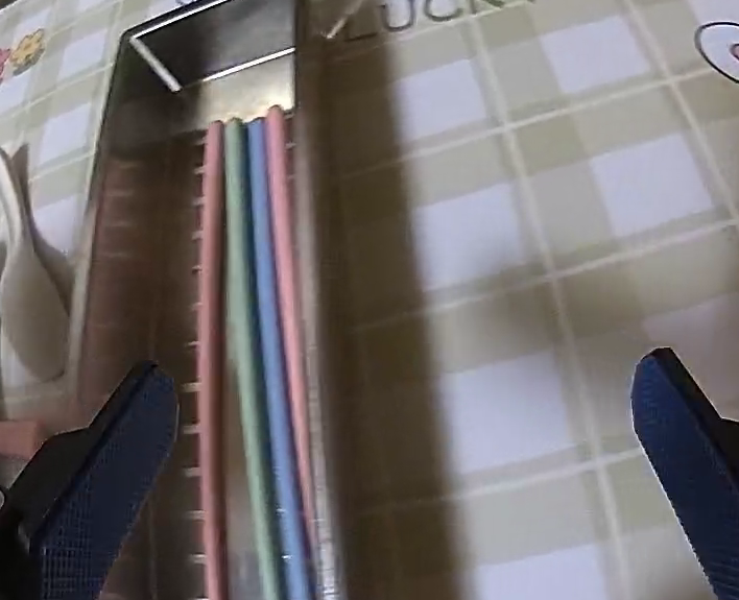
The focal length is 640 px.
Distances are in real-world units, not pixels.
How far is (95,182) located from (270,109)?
0.082m

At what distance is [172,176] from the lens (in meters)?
0.273

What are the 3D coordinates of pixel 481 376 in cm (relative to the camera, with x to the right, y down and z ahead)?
(3.4, 2.4, 19.9)

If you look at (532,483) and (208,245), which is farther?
(208,245)

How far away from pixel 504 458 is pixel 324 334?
0.214 feet

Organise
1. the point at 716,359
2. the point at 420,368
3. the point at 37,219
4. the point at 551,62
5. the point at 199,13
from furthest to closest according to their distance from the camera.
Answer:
the point at 37,219 → the point at 199,13 → the point at 551,62 → the point at 420,368 → the point at 716,359

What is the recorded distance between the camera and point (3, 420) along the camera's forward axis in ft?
0.852

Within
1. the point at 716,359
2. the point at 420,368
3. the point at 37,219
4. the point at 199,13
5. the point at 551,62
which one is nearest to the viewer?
the point at 716,359

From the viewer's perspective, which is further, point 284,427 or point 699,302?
point 284,427

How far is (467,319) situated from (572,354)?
0.036 meters

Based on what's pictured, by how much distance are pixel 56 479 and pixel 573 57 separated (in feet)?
0.734

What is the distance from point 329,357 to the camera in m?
0.183

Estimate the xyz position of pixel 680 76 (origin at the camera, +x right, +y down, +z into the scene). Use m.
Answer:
(0.115, -0.080, 0.209)

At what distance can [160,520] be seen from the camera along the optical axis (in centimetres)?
21.8

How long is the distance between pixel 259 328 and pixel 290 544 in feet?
0.254

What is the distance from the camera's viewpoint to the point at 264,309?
229 mm

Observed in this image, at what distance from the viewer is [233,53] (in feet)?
0.909

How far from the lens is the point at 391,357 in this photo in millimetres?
211

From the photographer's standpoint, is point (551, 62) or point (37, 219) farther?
point (37, 219)

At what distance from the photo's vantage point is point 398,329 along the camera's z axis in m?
0.214

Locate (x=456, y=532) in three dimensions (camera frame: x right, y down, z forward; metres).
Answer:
(0.025, 0.070, 0.184)

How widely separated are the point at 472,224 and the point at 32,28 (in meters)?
0.356

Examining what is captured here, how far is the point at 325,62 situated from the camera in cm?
26.8
